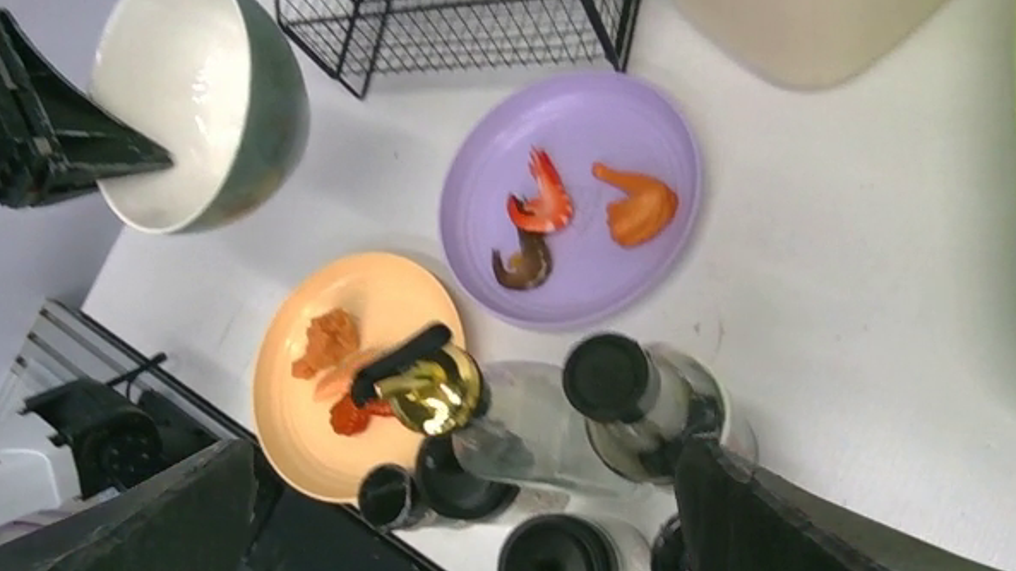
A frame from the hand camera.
To push the bowl @ (194,72) off the nearer of the photo's left and right edges, which side of it do I poke, left or right? right
Which side edge, right or left, could the bowl @ (194,72) reach with the shorter sideways trip? left
